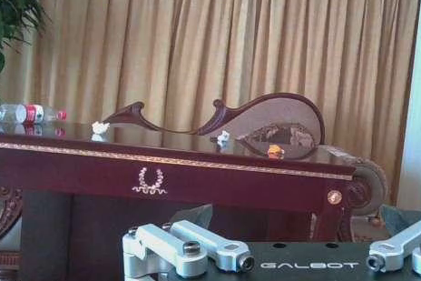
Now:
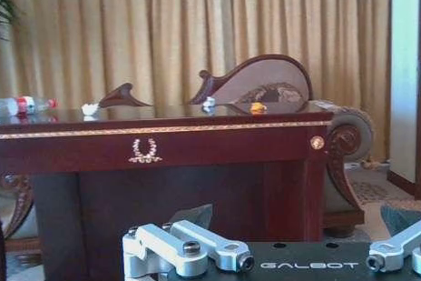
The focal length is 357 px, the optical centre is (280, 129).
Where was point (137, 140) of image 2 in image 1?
[144, 169]
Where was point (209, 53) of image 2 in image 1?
[225, 83]
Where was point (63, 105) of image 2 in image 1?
[71, 118]
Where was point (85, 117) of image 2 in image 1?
[93, 135]
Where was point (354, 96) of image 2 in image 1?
[365, 147]
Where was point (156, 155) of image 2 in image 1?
[161, 187]
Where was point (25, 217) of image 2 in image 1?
[10, 229]
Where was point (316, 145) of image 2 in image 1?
[332, 200]
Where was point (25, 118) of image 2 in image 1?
[31, 127]
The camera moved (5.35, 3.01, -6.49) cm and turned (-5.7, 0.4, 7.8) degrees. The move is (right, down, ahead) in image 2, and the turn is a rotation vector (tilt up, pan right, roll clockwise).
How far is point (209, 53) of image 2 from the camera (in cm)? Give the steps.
Same point in image 1: (225, 83)
Lens distortion: small
Corrected for the turn = (225, 83) rotated by (5.7, -0.4, -7.8) degrees = (213, 55)
Parallax in x = 213 - 209 = 4 px, too small to triangulate
Estimated depth ≈ 313.4 cm
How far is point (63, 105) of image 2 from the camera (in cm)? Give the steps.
Same point in image 1: (71, 118)
Lens distortion: small
Corrected for the turn = (71, 118) rotated by (5.7, -0.4, -7.8) degrees = (65, 111)
Parallax in y = 111 - 105 = 6 px, too small to triangulate
Estimated depth ≈ 299.5 cm
